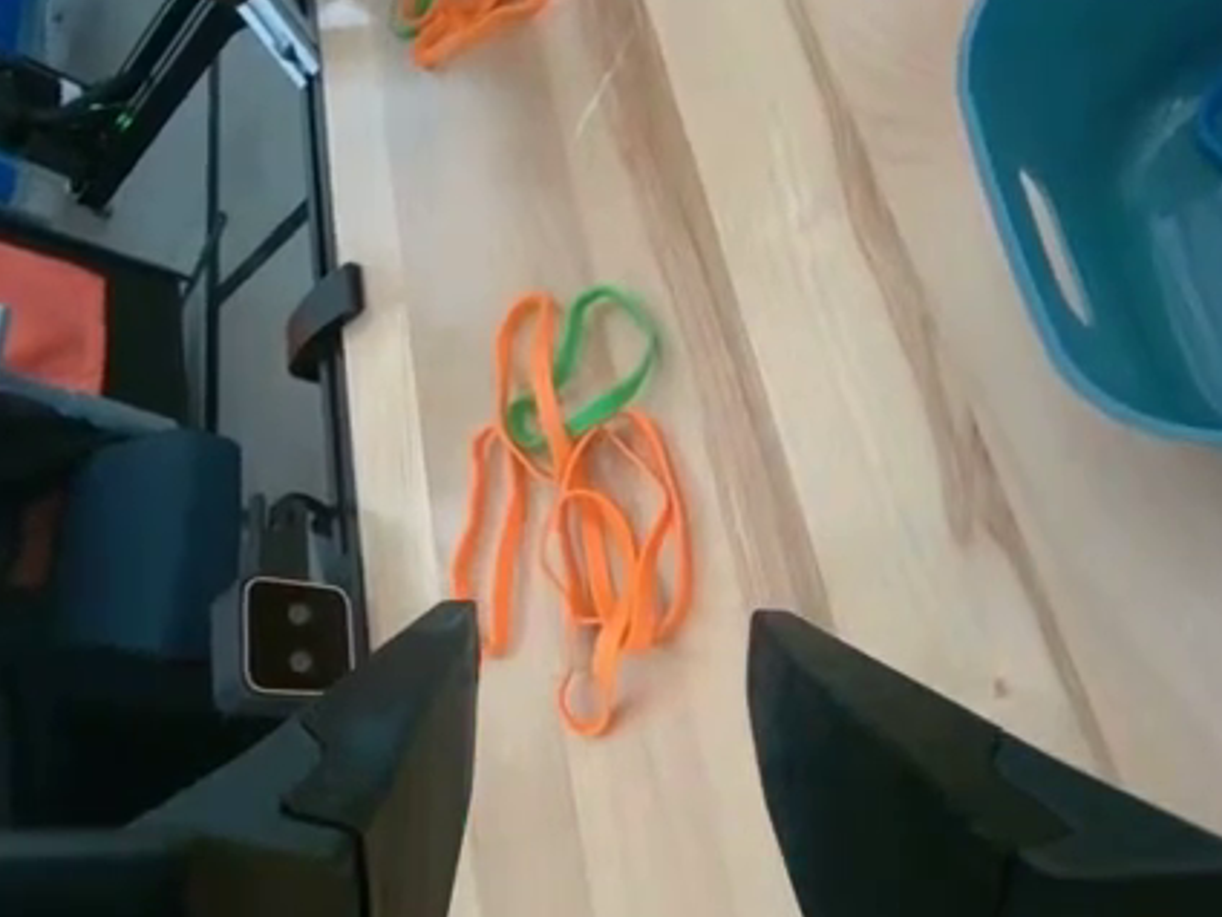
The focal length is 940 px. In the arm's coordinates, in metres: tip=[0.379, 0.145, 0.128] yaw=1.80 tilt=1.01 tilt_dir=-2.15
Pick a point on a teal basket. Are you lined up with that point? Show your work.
Teal basket: at (1154, 258)
Spot straight below the gripper: (1047, 698)
Error right in the image ≈ 0.036 m
Error up in the image ≈ 0.086 m
Image right, in the arm's axes = (cos(yaw), sin(yaw)) = (cos(1.80), sin(1.80)) = (-0.227, 0.974)
Image up, in the arm's axes = (-sin(yaw), cos(yaw)) = (-0.974, -0.227)
Move = error right × image right + error up × image up = 0.036 × (-0.227, 0.974) + 0.086 × (-0.974, -0.227) = (-0.092, 0.016) m
Goal = tip + move = (0.379, 0.145) + (-0.092, 0.016) = (0.287, 0.161) m
Length of the move = √((-0.092)² + 0.016²) = 0.093 m
Lined up (within 0.02 m)? 0.093 ≥ 0.02, so no
